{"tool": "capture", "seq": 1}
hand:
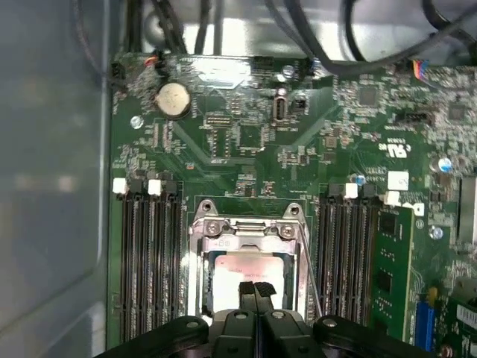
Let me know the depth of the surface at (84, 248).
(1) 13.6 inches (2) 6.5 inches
(2) 6.5 inches
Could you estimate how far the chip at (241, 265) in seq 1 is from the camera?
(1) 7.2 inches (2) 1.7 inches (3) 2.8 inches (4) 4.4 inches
(1) 7.2 inches
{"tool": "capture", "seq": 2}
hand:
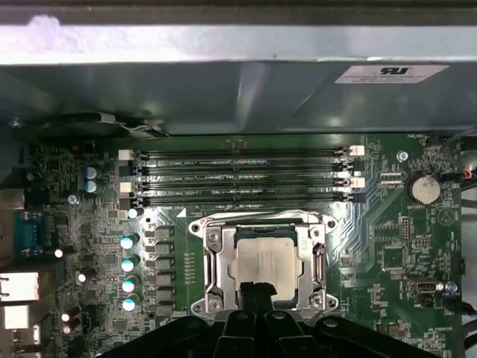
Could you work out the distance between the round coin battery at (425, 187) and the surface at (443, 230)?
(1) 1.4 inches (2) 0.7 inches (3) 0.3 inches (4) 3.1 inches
(1) 1.4 inches
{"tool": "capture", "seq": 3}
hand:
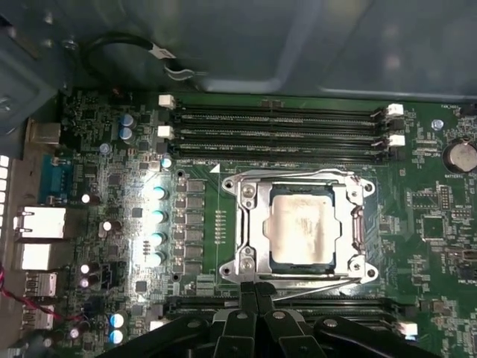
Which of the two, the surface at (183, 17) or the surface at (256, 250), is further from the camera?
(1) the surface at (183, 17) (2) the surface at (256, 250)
(2) the surface at (256, 250)
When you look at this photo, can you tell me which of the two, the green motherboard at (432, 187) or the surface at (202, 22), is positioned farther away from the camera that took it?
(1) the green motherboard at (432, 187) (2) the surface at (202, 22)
(1) the green motherboard at (432, 187)
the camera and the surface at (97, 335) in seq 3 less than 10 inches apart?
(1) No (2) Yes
(2) Yes
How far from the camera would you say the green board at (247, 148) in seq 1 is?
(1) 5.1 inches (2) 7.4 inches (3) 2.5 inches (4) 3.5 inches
(2) 7.4 inches
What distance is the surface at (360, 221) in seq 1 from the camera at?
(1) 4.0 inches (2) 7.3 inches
(2) 7.3 inches
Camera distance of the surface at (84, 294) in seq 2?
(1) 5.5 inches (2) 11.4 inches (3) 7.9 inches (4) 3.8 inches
(3) 7.9 inches
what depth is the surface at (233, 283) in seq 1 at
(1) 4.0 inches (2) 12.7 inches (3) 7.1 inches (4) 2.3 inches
(3) 7.1 inches
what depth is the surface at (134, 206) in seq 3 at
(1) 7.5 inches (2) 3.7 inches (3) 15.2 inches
(1) 7.5 inches
